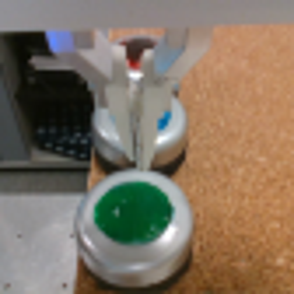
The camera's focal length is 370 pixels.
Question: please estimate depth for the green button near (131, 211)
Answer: approximately 20.7cm

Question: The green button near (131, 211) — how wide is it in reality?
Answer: approximately 4.1cm

